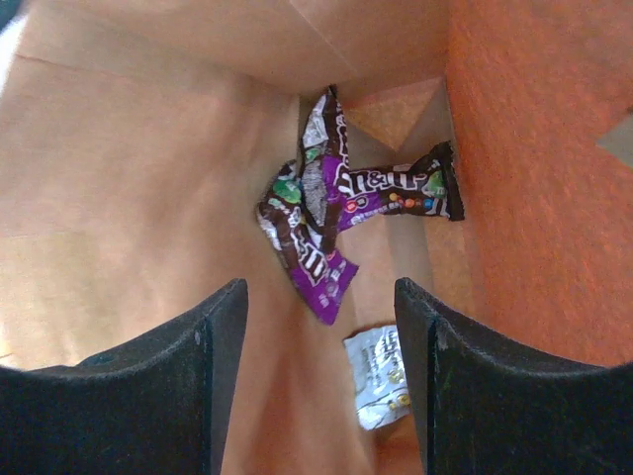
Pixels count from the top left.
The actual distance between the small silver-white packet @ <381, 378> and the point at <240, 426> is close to fourteen centimetres.
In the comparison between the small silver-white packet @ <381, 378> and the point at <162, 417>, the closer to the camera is the point at <162, 417>.
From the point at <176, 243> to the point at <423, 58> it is twenty-one centimetres.
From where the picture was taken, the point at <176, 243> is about twenty-one centimetres away.
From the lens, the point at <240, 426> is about twenty-four centimetres away.
